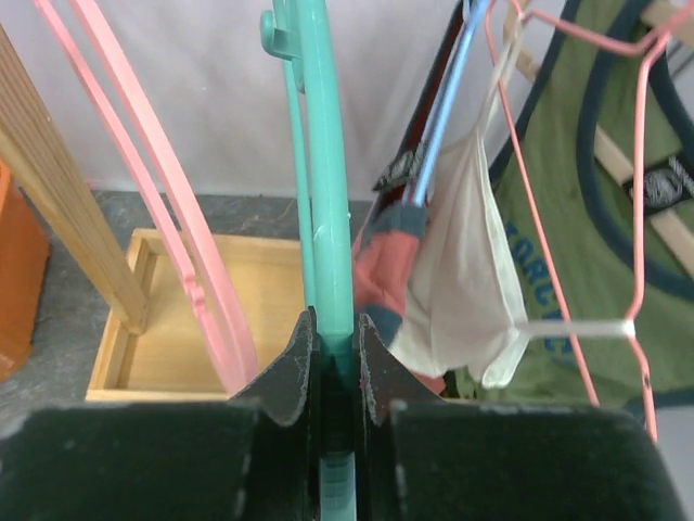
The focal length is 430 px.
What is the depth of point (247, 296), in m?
0.618
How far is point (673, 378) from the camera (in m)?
0.317
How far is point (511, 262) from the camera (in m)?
0.372
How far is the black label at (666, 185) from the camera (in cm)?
33.4
